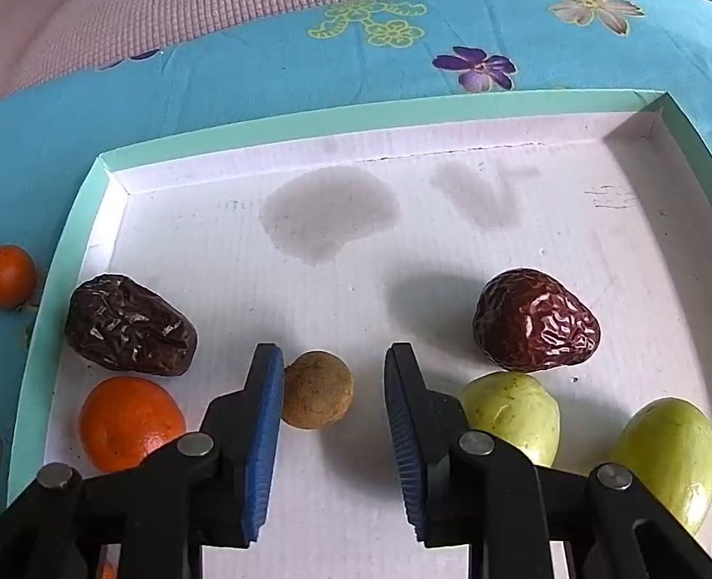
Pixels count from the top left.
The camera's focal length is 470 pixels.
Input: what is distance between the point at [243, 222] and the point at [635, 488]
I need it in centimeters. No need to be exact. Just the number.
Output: 18
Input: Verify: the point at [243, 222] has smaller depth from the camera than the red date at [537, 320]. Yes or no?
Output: no
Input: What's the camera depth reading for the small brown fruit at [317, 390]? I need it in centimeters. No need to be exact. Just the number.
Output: 14
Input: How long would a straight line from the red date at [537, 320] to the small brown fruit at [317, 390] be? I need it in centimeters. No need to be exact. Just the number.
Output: 7
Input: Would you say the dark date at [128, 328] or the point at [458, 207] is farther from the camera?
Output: point at [458, 207]
